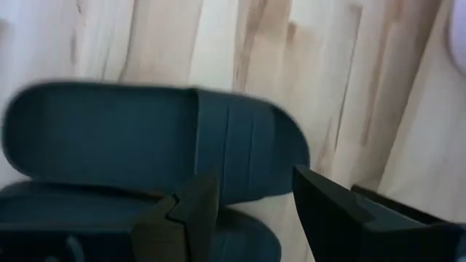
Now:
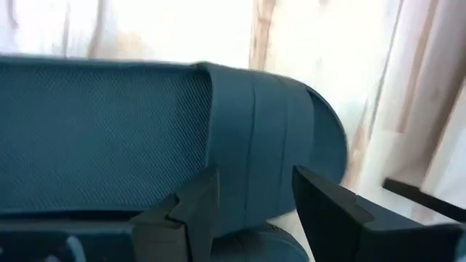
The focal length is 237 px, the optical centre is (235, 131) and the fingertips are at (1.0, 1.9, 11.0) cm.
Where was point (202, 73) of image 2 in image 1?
[194, 95]
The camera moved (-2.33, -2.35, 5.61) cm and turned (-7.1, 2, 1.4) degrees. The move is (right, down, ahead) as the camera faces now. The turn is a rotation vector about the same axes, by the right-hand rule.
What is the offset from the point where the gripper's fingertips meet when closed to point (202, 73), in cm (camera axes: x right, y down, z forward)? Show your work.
In image 1: (194, 95)
Lens distortion: small
Without the rotation = (194, 95) rotated by (7.1, -2, -1.4) degrees = (183, 65)
Parallax in x = 183 − 202 = -19 px
Pixels from centre = 183 − 235 = -52 px
Depth = (focal length × move right − pixels from centre × move ahead) / parallax = (237 × (-2.33) − (-52) × 5.61) / (-19) = (-552.21 − (-291.72)) / (-19) = -260.49 / (-19) = 13.7 cm
Right of the camera = (x − centre x) × depth / focal length = (202 − 235) × 13.7 / 237 = -1.9 cm
Down from the camera = (y − centre y) × depth / focal length = (73 − 131) × 13.7 / 237 = -3.4 cm
Offset = (right, down, depth) − fingertips = (-1.9, -3.4, 13.7) − (1.0, 1.9, 11.0) = (-2.9, -5.3, 2.7) cm
Between the fingers? no
